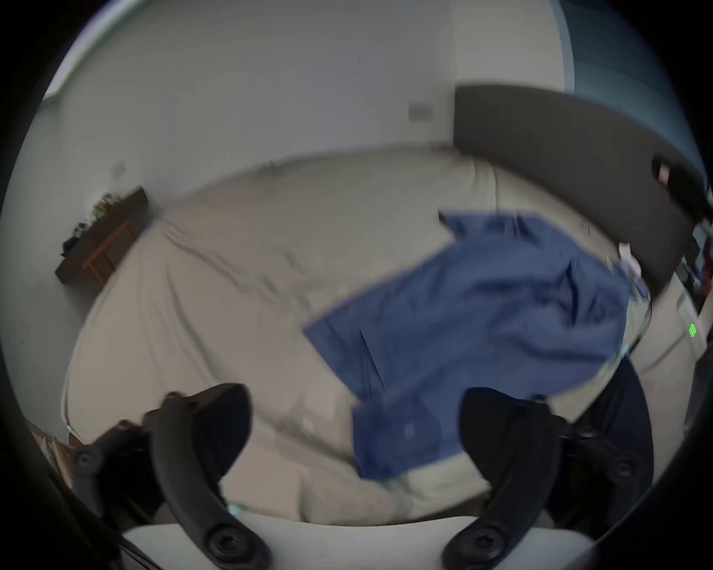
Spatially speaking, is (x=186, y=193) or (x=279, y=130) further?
(x=279, y=130)

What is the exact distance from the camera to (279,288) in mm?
297

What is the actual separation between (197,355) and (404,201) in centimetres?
48.0

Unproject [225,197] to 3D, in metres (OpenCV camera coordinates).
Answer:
(-0.439, -0.298, 0.583)

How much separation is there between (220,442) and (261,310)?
9.33 inches

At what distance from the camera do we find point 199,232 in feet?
1.474

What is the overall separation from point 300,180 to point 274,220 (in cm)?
23.1

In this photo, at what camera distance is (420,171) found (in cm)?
56.1

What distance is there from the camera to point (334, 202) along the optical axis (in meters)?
0.455

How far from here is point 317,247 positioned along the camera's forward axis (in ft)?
1.151

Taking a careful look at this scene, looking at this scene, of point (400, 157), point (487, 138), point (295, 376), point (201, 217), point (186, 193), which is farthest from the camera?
point (487, 138)

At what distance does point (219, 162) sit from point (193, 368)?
4.495 ft

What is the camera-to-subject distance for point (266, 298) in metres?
0.286

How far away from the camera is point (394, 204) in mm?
430

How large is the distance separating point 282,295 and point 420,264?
0.680ft

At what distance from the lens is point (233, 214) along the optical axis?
0.482 meters

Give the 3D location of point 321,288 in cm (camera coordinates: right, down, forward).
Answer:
(-4.9, 0.3, 29.2)

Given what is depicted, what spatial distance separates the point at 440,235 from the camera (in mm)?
352

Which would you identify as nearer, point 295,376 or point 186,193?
point 295,376

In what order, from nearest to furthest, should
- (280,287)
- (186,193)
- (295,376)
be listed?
(295,376)
(280,287)
(186,193)

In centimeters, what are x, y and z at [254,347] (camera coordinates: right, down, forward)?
(-12.9, 7.7, 23.9)

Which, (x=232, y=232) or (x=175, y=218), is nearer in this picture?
(x=232, y=232)

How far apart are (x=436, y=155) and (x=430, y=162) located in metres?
0.120
